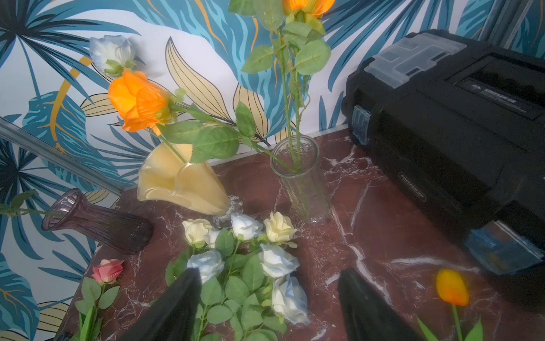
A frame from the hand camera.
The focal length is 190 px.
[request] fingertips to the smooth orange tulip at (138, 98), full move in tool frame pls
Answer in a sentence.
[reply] The fingertips will meet the smooth orange tulip at (138, 98) after a gripper-frame move of 140 millimetres to the left, 58 millimetres up and 150 millimetres forward.
